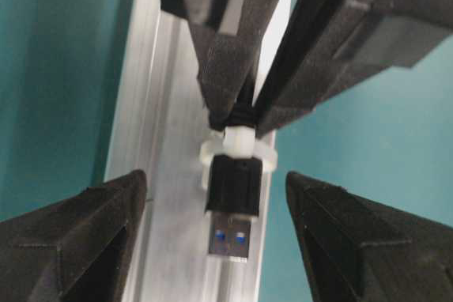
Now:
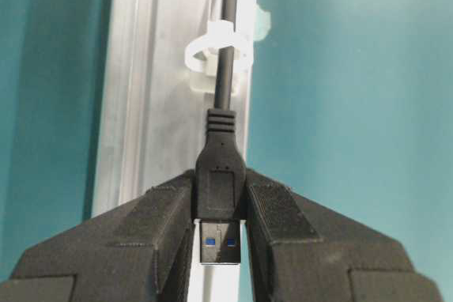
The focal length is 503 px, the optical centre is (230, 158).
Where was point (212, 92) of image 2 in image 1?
hidden
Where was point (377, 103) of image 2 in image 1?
[402, 201]
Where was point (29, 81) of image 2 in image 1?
[15, 159]
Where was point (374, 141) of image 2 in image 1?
hidden
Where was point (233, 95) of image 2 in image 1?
hidden
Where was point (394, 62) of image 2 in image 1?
[422, 157]
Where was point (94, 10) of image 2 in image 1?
[94, 82]
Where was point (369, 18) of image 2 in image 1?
[396, 106]
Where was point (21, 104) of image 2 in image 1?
[4, 186]
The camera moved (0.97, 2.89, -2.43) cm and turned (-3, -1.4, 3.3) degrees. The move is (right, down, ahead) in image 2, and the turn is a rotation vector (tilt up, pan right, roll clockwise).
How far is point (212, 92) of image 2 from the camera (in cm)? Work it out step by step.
In image 1: hidden, so can't triangulate
Depth by eye ~ 20.2 cm
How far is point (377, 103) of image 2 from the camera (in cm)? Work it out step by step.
In image 1: (402, 201)
Lens distortion: small
With the camera's turn undone = (402, 201) rotated by (3, 1.4, -3.3) degrees = (417, 164)
Disparity in y = 164 - 103 = 61 px
Pixels from centre = 164 - 158 = 6 px
Depth = (focal length * move down - pixels from centre * move ahead) / disparity = (503 * 2.89 - 6 * (-2.43)) / 61 = (1453.67 - (-14.58)) / 61 = 1468.25 / 61 = 24.1 cm
